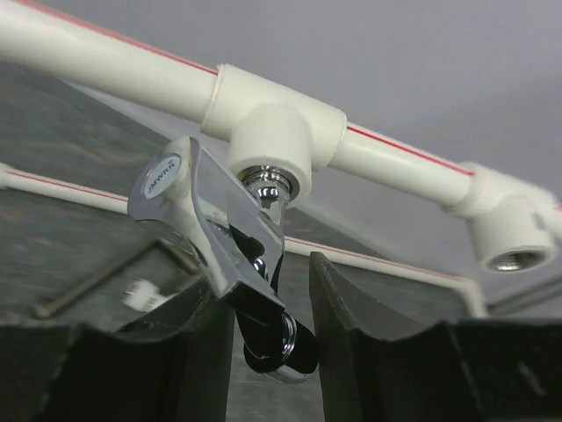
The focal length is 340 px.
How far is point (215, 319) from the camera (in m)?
0.092
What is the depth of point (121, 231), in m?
0.504
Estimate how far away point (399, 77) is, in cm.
48.1
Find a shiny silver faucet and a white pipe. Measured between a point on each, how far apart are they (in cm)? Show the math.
Shiny silver faucet: pixel (221, 217), depth ≈ 9.5 cm
White pipe: pixel (41, 39), depth ≈ 12.4 cm
Difference across the image ≈ 9.6 cm
Depth difference = 12.4 − 9.5 = 2.9 cm
Straight-line distance = √(difference across the image² + depth difference²) = √(9.6² + 2.9²) = 10.0 cm
